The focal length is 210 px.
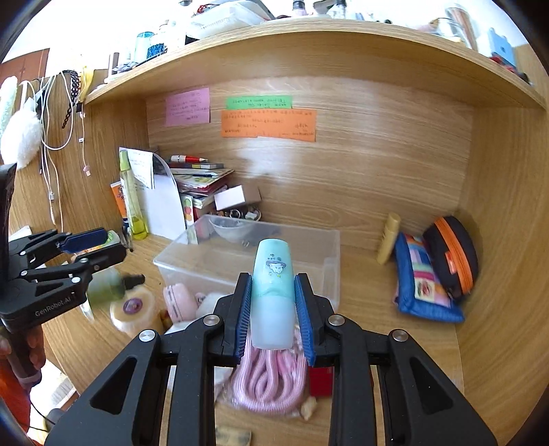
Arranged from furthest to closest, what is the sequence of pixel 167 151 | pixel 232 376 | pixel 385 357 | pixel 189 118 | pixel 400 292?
1. pixel 167 151
2. pixel 189 118
3. pixel 400 292
4. pixel 232 376
5. pixel 385 357

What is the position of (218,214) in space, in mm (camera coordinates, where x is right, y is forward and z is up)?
(-108, 423, 28)

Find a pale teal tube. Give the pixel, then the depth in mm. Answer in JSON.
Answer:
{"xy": [273, 292], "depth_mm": 109}

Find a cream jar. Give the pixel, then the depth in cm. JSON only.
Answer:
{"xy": [132, 310], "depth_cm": 20.2}

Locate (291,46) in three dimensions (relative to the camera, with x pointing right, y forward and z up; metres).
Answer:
(0.024, 0.178, 0.212)

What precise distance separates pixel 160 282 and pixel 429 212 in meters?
0.529

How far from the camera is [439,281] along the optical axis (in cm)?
24.1

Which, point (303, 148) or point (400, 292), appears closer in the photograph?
point (400, 292)

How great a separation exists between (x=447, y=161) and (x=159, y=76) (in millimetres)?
526

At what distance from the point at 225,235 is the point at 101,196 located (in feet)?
1.142

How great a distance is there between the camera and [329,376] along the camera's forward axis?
18.4 centimetres

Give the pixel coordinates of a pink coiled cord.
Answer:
(271,384)

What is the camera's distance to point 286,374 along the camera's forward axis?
0.619ft

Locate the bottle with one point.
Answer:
[110, 286]

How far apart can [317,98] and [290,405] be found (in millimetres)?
449

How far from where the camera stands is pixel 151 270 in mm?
359

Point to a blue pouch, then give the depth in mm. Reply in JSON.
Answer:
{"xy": [422, 285], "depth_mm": 241}

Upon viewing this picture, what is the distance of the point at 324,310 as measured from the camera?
8.9cm

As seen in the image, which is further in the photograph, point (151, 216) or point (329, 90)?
point (151, 216)

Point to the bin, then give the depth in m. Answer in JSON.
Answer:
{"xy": [326, 254], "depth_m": 0.365}

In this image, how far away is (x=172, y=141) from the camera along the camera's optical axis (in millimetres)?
482

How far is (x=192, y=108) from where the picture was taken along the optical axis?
420mm

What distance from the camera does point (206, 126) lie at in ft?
1.421
